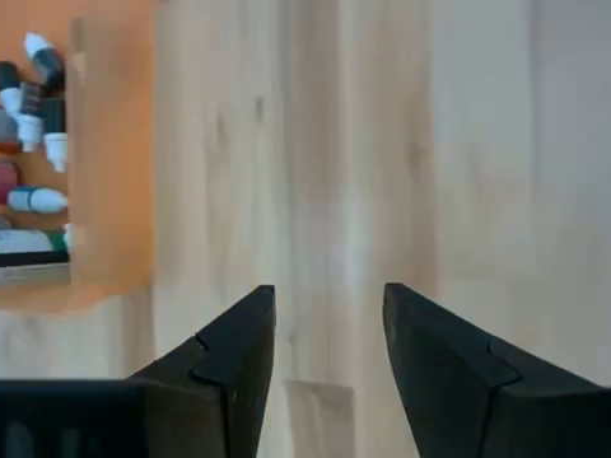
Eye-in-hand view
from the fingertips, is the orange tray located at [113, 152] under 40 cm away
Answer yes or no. yes
